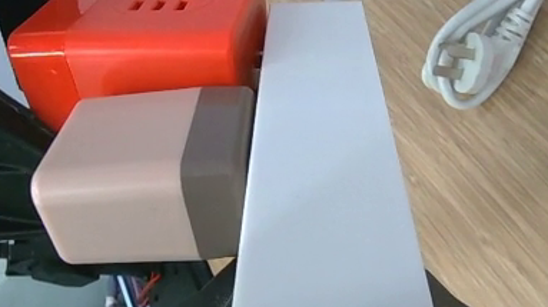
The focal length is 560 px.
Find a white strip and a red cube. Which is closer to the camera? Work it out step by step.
White strip: at (325, 230), depth ≈ 9.4 cm
Red cube: at (145, 23), depth ≈ 14.4 cm
Depths: 9.4 < 14.4
Closer: white strip
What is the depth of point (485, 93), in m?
0.338
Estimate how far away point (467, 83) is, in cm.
33.1
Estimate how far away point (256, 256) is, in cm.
9.0
